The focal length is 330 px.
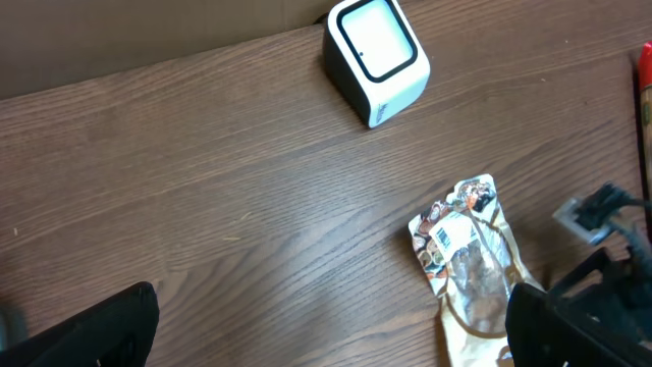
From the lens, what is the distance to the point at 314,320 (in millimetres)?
341

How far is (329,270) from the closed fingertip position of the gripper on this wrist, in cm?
26.8

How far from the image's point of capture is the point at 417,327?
0.35 meters

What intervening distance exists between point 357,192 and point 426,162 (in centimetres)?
9.5

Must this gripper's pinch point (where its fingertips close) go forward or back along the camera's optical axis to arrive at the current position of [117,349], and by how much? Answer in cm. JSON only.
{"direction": "back", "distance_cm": 3.0}

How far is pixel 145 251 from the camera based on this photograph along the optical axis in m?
0.34

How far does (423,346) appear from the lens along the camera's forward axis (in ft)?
1.13

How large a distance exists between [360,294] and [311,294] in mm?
52

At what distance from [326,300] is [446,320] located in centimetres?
13.1

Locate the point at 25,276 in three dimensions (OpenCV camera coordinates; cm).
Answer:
(-30.2, 9.2, 32.7)

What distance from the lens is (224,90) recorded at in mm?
405

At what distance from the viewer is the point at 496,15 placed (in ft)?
1.57

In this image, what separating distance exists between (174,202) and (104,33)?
0.20 metres

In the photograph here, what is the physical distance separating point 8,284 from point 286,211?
0.924 feet

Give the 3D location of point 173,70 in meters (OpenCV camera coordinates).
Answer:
(-0.190, -0.140, 0.405)

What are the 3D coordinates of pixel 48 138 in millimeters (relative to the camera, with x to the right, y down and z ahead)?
(-314, -52, 368)

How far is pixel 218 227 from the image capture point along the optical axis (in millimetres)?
358

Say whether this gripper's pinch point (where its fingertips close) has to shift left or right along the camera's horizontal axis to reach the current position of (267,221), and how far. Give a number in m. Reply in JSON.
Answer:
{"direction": "left", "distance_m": 0.066}

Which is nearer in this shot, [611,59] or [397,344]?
[397,344]

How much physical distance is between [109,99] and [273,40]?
0.21 metres

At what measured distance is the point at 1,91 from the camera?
37.3 centimetres

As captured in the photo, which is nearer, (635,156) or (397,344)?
(397,344)

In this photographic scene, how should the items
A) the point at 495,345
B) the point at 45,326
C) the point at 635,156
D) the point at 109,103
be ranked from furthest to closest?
the point at 635,156
the point at 109,103
the point at 45,326
the point at 495,345

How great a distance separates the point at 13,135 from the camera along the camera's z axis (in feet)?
1.20

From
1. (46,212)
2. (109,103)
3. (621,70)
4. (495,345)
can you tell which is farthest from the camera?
(621,70)

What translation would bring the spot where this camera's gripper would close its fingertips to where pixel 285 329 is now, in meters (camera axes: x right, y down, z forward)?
(-0.042, 0.114, 0.240)
